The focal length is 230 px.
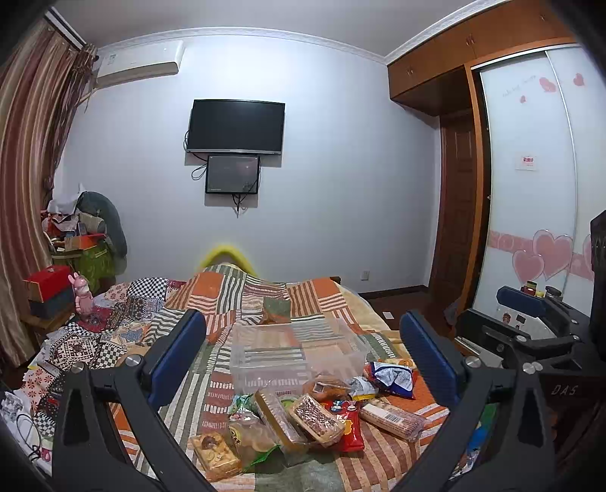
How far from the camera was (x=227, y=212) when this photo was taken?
170.2 centimetres

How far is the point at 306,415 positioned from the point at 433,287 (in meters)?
2.493

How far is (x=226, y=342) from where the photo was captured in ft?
1.786

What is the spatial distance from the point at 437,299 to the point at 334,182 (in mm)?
1647

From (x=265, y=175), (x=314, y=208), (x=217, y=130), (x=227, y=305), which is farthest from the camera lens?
(x=314, y=208)

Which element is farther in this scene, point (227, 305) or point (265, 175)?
point (265, 175)

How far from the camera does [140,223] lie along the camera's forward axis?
4.919 ft

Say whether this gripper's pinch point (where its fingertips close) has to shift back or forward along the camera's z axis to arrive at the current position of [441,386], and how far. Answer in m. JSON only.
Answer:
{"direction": "back", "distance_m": 0.062}

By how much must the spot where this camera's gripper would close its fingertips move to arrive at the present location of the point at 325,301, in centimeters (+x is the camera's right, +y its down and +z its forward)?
(8.7, 19.2, 78.6)

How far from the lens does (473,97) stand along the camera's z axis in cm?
99.0

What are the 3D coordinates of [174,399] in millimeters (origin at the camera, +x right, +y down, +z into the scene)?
(-233, 277, 301)

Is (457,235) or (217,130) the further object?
(457,235)

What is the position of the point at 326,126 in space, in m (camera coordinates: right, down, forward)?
(0.187, -0.996, 1.777)

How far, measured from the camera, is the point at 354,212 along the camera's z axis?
200.3 cm

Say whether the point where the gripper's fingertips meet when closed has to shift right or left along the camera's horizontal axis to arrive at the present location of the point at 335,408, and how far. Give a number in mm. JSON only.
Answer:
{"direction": "right", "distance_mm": 48}

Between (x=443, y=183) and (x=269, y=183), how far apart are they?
1.803 meters

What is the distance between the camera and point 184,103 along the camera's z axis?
55.75 inches

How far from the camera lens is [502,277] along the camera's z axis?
0.981 meters

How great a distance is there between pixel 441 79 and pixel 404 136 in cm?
79.4

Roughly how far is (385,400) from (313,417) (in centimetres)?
17.2

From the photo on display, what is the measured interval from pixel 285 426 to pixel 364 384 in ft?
0.571

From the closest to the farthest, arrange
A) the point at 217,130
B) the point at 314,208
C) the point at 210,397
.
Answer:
the point at 210,397 → the point at 217,130 → the point at 314,208

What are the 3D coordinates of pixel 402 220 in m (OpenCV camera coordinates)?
(0.979, -0.241, 2.171)

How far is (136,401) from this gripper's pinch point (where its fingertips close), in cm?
10.1

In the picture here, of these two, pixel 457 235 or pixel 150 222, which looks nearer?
pixel 150 222

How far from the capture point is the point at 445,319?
169.5 centimetres

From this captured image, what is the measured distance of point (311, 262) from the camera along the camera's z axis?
1984 mm
